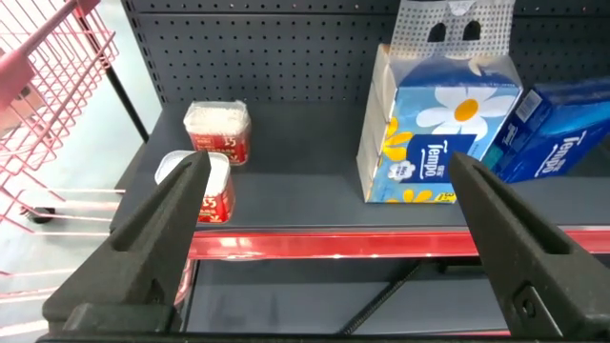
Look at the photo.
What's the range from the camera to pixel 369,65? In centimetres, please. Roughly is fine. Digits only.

57

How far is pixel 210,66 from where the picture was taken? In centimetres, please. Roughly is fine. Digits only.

58

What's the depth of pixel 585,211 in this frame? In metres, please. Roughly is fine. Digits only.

0.48

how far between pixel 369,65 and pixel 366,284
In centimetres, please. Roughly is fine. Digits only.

52

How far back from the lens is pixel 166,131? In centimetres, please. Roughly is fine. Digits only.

57

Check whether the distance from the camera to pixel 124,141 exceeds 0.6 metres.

yes

